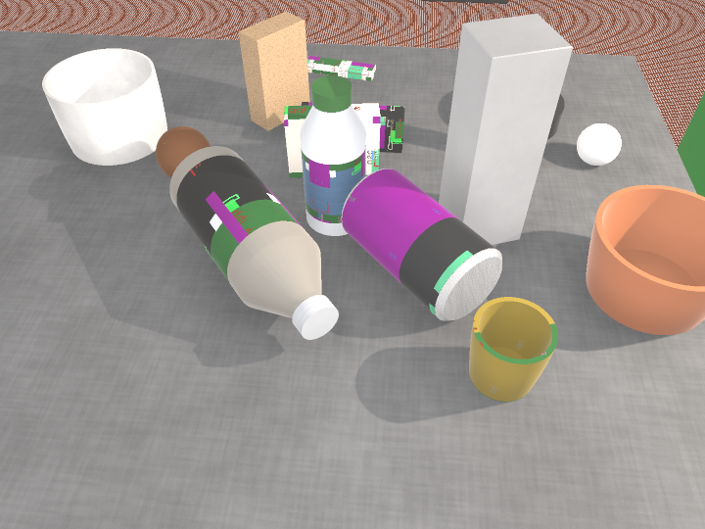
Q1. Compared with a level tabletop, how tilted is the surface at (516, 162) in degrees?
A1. 90 deg

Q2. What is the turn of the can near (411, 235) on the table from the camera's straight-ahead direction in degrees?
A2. 37 deg

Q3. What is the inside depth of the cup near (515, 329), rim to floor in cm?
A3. 4.7 cm

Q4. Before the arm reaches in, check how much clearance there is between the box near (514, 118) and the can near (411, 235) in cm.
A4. 0.9 cm

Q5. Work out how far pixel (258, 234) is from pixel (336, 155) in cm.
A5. 8.9 cm

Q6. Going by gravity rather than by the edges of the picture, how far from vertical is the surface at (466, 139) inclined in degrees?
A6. 0 deg

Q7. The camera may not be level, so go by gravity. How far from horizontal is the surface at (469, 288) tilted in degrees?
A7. 90 deg

